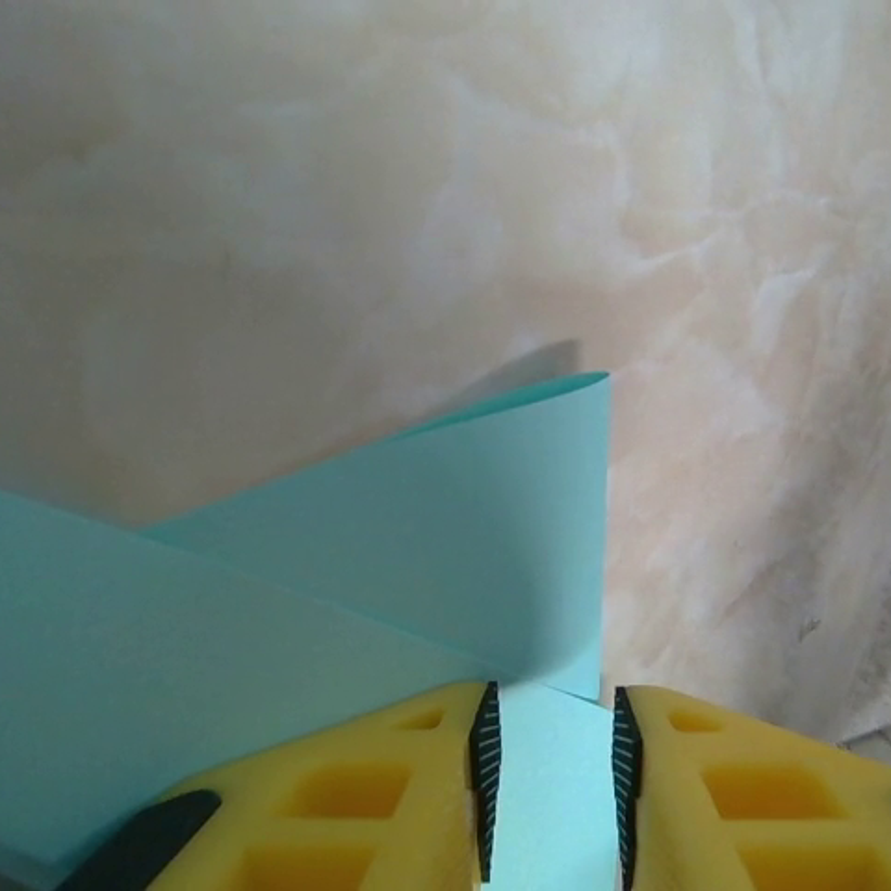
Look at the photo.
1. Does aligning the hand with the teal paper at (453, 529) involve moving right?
no
